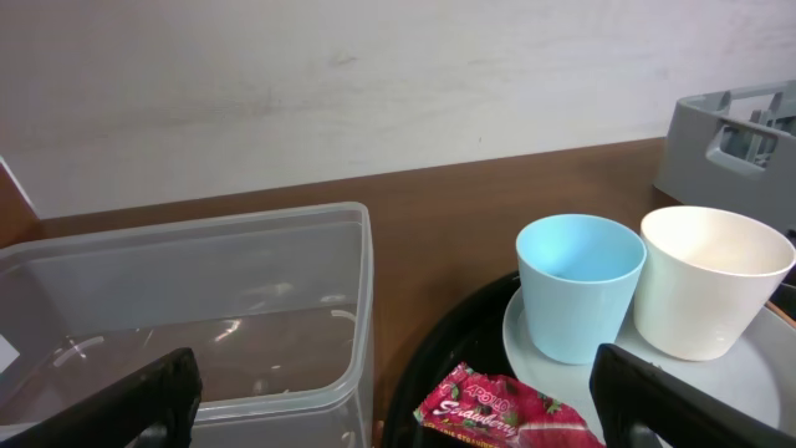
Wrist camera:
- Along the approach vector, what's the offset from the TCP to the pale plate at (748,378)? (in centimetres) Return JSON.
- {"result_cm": 11.7}
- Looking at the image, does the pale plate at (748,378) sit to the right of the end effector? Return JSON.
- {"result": true}
